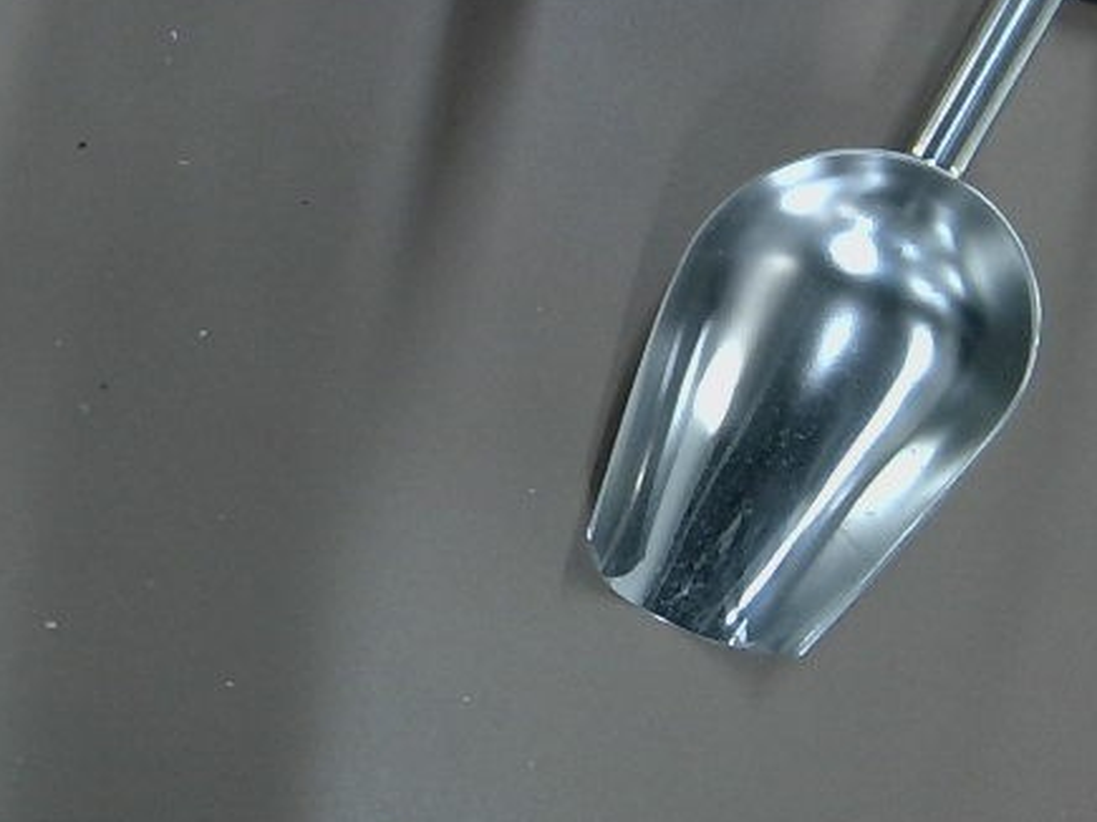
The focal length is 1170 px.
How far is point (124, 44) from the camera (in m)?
0.357
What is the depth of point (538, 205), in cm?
35.6
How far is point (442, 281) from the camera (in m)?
0.354
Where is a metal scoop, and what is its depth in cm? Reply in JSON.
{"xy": [846, 339], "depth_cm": 32.0}
